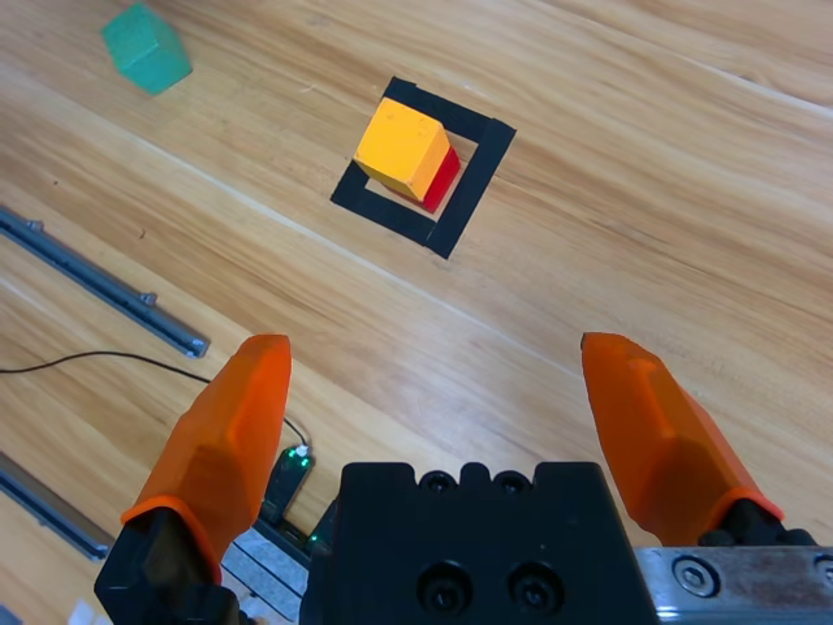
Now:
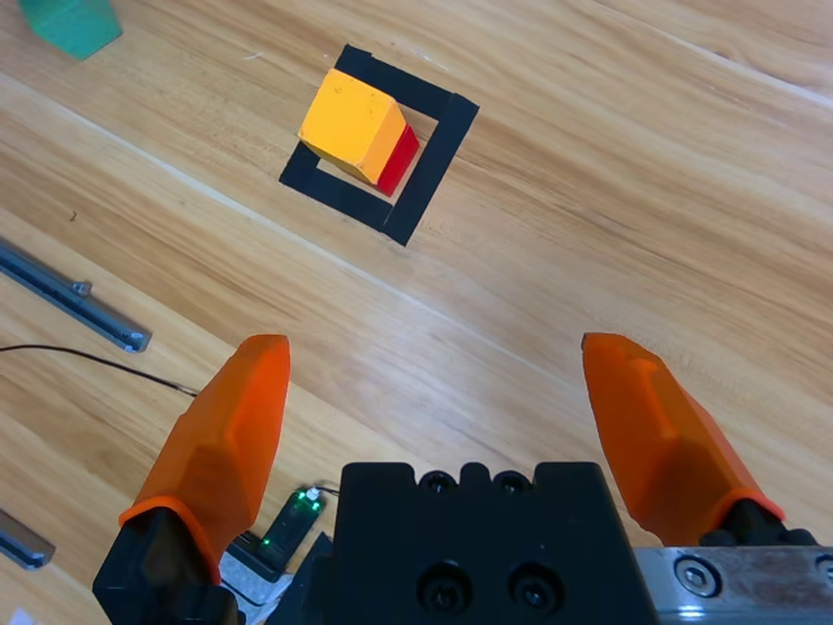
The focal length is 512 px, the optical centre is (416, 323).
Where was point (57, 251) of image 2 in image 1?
[127, 266]
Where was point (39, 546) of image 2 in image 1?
[103, 538]
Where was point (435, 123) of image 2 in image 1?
[475, 145]
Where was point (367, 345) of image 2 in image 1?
[411, 352]
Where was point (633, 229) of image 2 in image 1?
[664, 242]
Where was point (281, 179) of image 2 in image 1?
[332, 198]
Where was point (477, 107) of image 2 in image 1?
[514, 131]
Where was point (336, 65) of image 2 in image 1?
[385, 95]
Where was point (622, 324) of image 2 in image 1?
[655, 332]
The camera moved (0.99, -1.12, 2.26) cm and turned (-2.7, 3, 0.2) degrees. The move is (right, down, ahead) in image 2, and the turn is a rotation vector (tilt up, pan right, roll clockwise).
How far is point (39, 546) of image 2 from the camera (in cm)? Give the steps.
In image 1: (103, 538)
Lens distortion: small
Corrected for the turn = (103, 538) rotated by (2.7, -3, -0.2) degrees = (72, 518)
Parallax in x = 72 - 39 = 33 px
Pixels from centre = 72 - 416 = -344 px
Depth = (focal length * move right - pixels from centre * move ahead) / parallax = (512 * 0.99 - (-344) * 2.26) / 33 = (506.88 - (-777.44)) / 33 = 1284.32 / 33 = 38.9 cm
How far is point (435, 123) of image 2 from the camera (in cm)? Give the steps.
In image 1: (475, 145)
Lens distortion: small
Corrected for the turn = (475, 145) rotated by (2.7, -3, -0.2) degrees = (448, 118)
Parallax in x = 448 - 435 = 13 px
Pixels from centre = 448 - 416 = 32 px
Depth = (focal length * move right - pixels from centre * move ahead) / parallax = (512 * 0.99 - 32 * 2.26) / 13 = (506.88 - 72.32) / 13 = 434.56 / 13 = 33.4 cm
